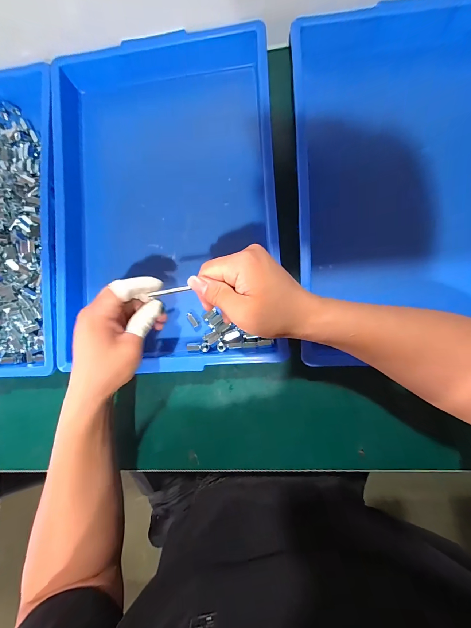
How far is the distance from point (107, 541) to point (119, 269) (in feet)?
1.062

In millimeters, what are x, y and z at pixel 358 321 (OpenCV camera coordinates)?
(111, 7, 245)

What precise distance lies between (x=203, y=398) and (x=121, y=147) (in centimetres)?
38.4

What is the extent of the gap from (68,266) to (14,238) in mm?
103

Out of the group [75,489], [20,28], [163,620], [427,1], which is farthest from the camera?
[20,28]

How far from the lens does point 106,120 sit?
1.317 feet

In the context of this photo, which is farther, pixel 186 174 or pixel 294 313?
pixel 186 174

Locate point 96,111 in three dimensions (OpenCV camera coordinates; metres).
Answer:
(-0.203, -0.295, 0.398)

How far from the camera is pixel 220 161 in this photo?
0.385 meters

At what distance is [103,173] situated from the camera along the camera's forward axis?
1.311ft

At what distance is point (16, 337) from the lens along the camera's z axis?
381 millimetres

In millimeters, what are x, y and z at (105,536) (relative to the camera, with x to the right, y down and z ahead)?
(-142, 243, 299)

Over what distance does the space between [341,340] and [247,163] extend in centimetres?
27.4

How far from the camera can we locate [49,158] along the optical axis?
0.362 meters

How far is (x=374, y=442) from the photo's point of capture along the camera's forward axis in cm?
34.6

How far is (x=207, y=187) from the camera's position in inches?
15.11

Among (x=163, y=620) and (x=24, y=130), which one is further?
(x=24, y=130)

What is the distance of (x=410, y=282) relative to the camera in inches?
14.99

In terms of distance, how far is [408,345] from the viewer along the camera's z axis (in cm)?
24.3

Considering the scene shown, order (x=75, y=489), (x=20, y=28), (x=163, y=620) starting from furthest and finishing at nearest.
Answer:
(x=20, y=28), (x=75, y=489), (x=163, y=620)

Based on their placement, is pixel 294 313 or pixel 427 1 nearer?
pixel 294 313

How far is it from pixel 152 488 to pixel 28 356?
0.930 ft

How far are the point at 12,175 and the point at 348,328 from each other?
0.501m
